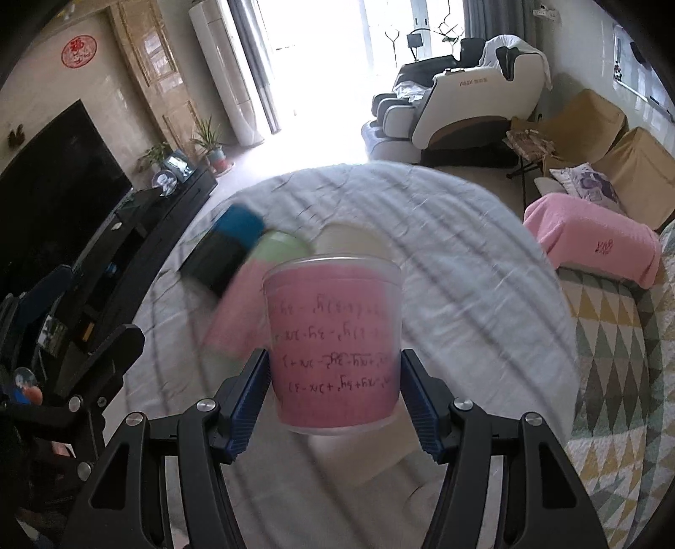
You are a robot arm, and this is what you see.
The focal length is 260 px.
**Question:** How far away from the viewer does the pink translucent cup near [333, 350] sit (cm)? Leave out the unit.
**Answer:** 9.1

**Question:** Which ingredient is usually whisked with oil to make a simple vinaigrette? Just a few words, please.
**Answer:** Vinegar

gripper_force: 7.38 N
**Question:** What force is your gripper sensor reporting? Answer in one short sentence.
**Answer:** My gripper sensor is reporting a force of 7.38 N.

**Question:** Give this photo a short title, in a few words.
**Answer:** Gripper above a living-room table

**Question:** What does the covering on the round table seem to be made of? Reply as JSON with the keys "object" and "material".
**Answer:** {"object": "table covering", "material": "fabric"}

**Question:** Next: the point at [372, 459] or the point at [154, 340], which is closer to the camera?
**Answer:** point at [372, 459]

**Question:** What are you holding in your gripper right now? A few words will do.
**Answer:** A pink cup with handwriting showing

